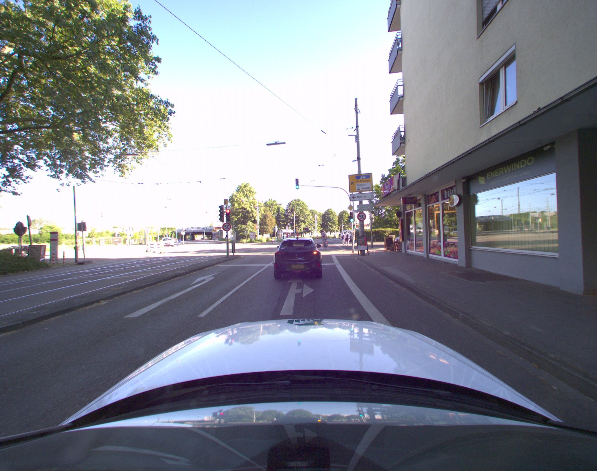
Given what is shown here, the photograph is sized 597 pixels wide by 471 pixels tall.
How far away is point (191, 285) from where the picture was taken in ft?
22.8

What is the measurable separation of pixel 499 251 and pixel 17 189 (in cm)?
2680

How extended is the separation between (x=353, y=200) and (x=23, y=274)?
1877 cm

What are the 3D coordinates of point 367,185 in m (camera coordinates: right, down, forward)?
(4.24, -3.21, 14.74)

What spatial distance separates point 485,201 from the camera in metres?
7.85

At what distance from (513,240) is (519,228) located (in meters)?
0.42

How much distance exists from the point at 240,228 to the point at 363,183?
47.4 meters

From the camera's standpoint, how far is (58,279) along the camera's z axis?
8.92 metres

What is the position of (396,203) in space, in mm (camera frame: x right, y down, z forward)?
(6314, -2021, 15121)

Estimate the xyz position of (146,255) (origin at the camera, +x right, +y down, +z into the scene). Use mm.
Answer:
(-15163, 2086, 21672)

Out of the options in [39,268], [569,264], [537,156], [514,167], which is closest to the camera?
[569,264]

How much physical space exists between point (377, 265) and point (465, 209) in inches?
149

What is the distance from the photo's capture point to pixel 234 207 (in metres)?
54.1

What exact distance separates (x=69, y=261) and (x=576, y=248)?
27.2 meters

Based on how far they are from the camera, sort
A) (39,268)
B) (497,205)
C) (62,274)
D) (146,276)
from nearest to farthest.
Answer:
1. (497,205)
2. (146,276)
3. (62,274)
4. (39,268)

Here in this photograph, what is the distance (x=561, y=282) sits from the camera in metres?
4.66

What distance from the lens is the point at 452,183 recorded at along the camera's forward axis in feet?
28.6

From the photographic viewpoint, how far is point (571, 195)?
14.5 feet

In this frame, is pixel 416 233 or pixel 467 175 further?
pixel 416 233

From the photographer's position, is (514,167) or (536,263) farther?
(514,167)

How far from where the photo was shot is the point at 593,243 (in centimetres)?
435

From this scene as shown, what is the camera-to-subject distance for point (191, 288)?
6.50 meters

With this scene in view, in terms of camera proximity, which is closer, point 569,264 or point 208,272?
point 569,264
